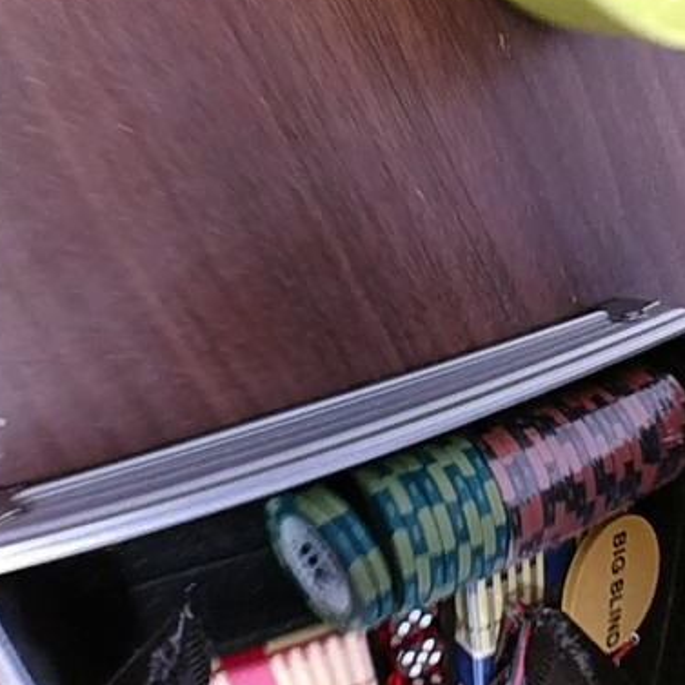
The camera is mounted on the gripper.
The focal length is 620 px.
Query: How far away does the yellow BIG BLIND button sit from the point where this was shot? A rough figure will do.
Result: approx. 7 inches
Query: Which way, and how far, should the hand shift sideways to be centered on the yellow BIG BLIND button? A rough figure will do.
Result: 3 inches right
